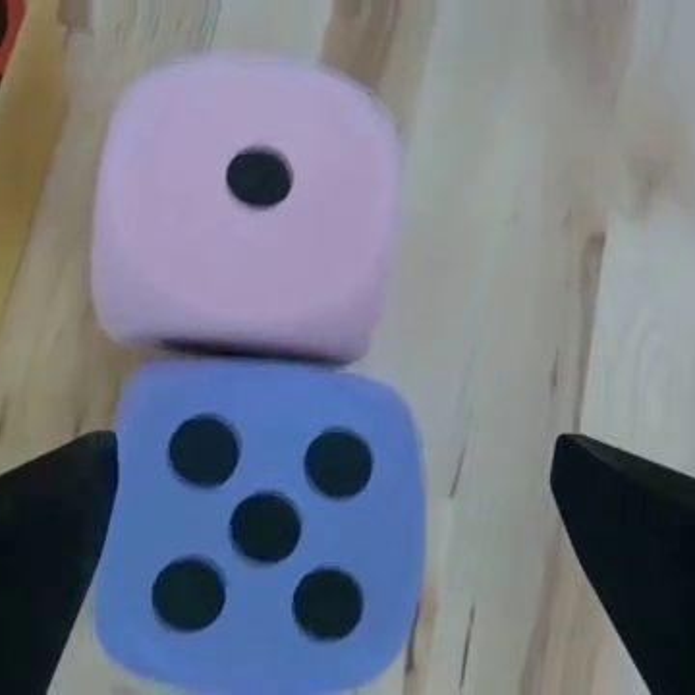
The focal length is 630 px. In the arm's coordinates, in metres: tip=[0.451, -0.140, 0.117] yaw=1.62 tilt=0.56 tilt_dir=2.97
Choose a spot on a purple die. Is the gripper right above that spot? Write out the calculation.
Purple die: pixel (263, 522)
Spot straight below the gripper: (300, 457)
Error right in the picture ≈ -0.010 m
Error up in the picture ≈ -0.015 m
Picture right, in the arm's axes = (cos(yaw), sin(yaw)) = (cos(1.62), sin(1.62)) = (-0.049, 0.999)
Picture up, in the arm's axes = (-sin(yaw), cos(yaw)) = (-0.999, -0.049)
Move = error right · picture right + error up · picture up = -0.010 · (-0.049, 0.999) + (-0.015) · (-0.999, -0.049) = (0.015, -0.009) m
Target = tip + move = (0.451, -0.140) + (0.015, -0.009) = (0.466, -0.149) m
Distance to move = √(0.015² + (-0.009)²) = 0.017 m
Lined up (within 0.02 m)? 0.017 < 0.02, so yes
